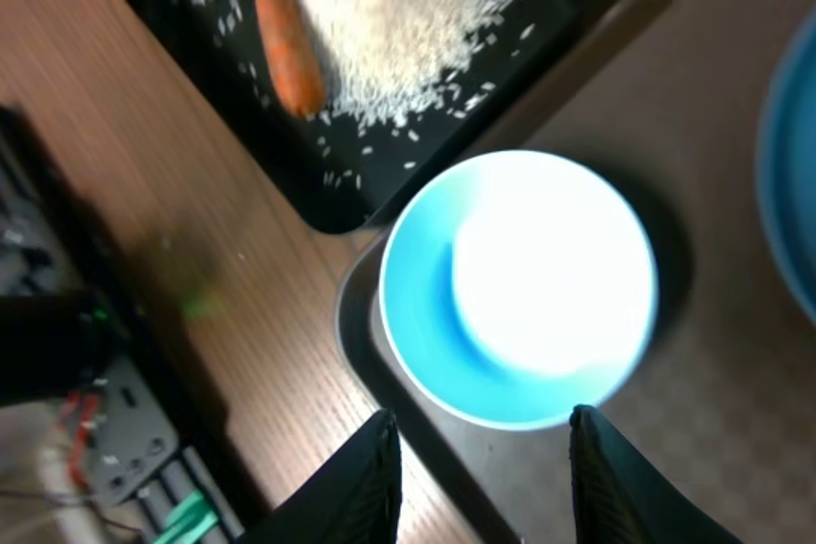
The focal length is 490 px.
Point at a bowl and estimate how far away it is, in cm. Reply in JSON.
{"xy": [517, 287], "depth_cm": 25.5}
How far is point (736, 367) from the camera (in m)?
0.229
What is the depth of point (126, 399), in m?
0.285
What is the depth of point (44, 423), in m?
0.289
